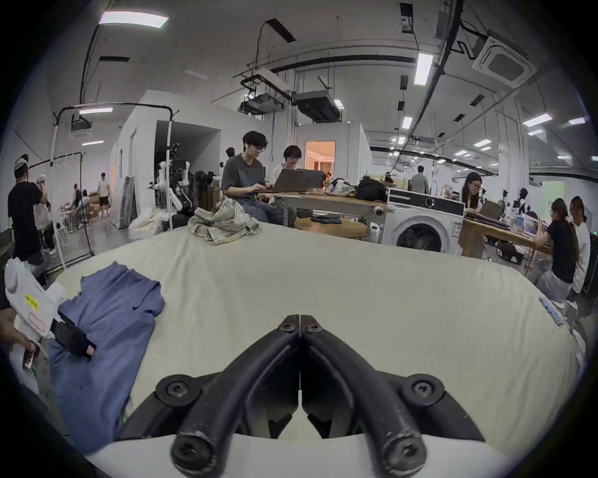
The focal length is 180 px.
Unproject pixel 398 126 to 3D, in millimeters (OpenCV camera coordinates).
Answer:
(4188, -4743, 5669)

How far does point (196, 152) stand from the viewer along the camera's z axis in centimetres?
436.5

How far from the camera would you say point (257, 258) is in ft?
1.87

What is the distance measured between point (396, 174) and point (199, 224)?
7.71m

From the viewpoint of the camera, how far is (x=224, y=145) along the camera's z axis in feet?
13.74

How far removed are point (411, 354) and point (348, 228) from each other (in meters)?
1.45

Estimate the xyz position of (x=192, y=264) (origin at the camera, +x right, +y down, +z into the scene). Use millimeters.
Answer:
(-331, 78, 484)

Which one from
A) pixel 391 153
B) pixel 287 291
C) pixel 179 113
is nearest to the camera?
pixel 287 291

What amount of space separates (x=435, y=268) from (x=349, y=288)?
410mm

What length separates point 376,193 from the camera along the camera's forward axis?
1163mm

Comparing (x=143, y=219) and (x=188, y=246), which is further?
(x=143, y=219)

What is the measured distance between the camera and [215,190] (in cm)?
420.6

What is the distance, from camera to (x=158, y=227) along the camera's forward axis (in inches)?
92.66

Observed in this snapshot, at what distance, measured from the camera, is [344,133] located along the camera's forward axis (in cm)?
516.7

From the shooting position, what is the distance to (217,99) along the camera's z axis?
3922 millimetres

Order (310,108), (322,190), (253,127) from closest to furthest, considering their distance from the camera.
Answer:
(322,190), (310,108), (253,127)

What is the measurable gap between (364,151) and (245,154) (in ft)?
18.91

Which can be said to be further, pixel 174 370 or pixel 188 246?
pixel 188 246

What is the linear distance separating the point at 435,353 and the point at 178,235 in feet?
3.24

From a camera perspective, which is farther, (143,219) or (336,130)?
(336,130)

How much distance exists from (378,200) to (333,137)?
5.27 meters

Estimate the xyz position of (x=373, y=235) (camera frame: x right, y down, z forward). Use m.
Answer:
(0.602, -0.033, 1.343)

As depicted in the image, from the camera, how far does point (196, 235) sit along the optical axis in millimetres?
724
